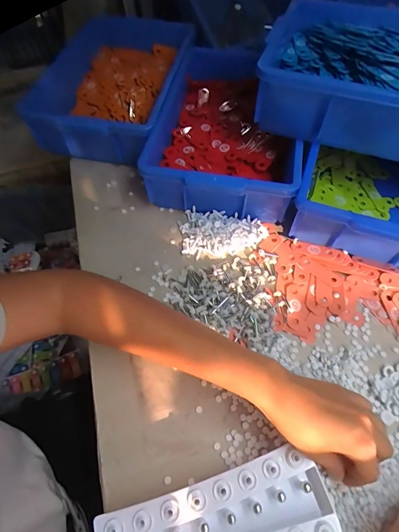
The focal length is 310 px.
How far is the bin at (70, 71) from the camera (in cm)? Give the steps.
Edges: (137, 17), (72, 157)
Real span ≈ 29.4 cm
Span in the image = √((137 - 72)² + (157 - 17)²) = 154 px
Distance = focal length × real span / span in the image = 310 × 29.4 / 154 = 59.2 cm
